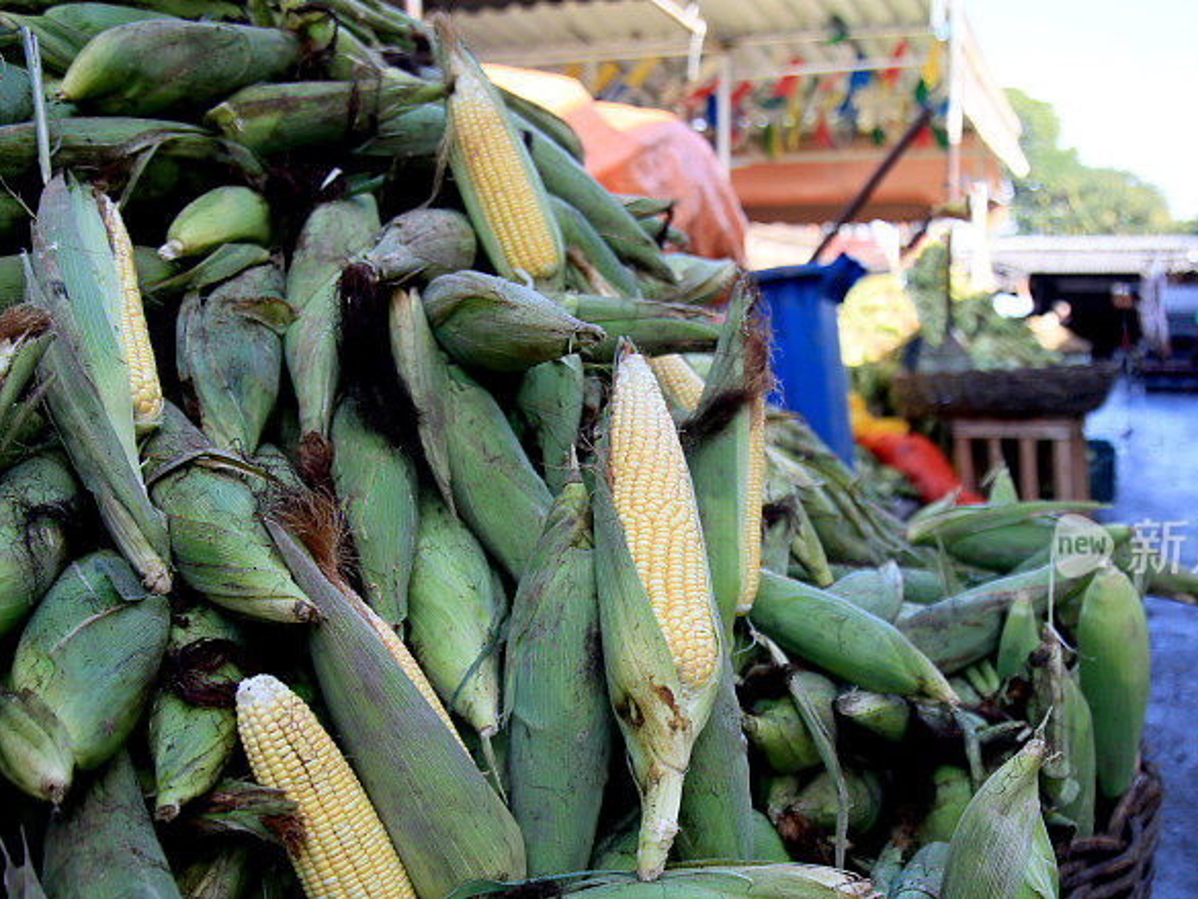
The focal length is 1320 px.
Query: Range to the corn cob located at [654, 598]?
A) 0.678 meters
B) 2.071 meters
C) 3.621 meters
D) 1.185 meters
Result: A)
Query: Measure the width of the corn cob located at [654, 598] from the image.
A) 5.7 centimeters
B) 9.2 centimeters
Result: A)
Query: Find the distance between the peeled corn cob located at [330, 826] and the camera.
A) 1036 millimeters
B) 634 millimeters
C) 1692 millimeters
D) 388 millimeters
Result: B)
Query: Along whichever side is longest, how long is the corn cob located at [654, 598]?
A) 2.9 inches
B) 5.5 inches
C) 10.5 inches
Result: C)
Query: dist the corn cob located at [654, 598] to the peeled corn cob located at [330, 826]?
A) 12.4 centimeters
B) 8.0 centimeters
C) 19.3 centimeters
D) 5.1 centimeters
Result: C)
